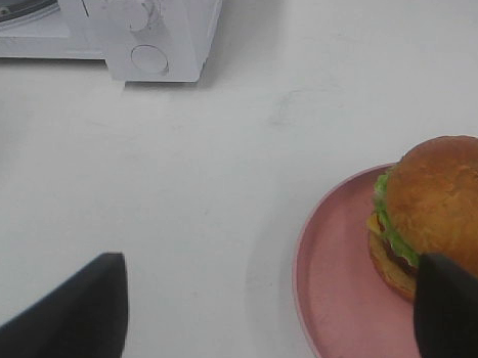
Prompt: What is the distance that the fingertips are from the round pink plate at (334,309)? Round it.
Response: Roughly 27 cm.

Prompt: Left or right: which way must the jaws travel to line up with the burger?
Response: Right.

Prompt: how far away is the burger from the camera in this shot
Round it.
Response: Roughly 31 cm.

